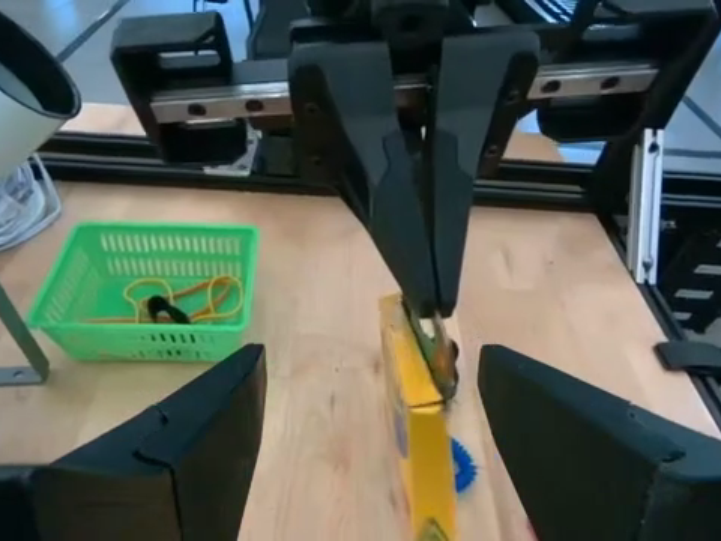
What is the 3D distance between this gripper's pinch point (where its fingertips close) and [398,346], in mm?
25

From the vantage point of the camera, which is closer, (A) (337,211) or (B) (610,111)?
(B) (610,111)

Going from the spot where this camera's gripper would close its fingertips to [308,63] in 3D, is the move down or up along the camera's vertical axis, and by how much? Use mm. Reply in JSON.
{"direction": "up", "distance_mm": 80}

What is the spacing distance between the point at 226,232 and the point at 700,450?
0.381 metres

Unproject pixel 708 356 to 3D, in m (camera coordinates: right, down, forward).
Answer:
(0.286, 0.071, 0.416)

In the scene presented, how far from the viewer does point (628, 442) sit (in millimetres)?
65

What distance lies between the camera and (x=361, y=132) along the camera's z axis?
5.66 inches

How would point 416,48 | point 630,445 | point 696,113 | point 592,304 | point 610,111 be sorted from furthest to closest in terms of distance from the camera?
point 696,113 → point 592,304 → point 610,111 → point 416,48 → point 630,445

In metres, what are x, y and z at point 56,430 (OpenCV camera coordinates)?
(-0.211, 0.111, 0.321)

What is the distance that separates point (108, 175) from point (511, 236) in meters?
0.443

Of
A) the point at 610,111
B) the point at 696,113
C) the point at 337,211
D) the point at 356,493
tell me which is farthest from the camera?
the point at 696,113

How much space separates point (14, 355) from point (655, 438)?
0.427m

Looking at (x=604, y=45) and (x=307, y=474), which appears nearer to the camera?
(x=604, y=45)

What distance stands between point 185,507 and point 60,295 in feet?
1.163

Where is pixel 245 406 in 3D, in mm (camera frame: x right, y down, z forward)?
(-21, 24, 86)

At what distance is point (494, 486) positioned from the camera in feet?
1.077

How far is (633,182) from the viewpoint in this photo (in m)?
0.510

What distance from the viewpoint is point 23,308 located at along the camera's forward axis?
39.1 cm

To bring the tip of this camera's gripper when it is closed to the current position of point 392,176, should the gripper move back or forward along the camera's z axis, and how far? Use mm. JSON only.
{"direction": "forward", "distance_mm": 31}

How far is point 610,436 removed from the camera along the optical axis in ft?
0.220

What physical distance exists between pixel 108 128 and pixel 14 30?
20.1cm

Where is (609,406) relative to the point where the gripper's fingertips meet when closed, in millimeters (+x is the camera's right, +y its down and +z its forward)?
(35, 1, -34)

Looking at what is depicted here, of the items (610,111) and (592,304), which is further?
(592,304)

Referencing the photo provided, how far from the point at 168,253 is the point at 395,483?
262mm

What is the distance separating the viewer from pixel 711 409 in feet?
1.282

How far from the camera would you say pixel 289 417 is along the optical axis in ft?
1.144

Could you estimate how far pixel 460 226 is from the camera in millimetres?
137
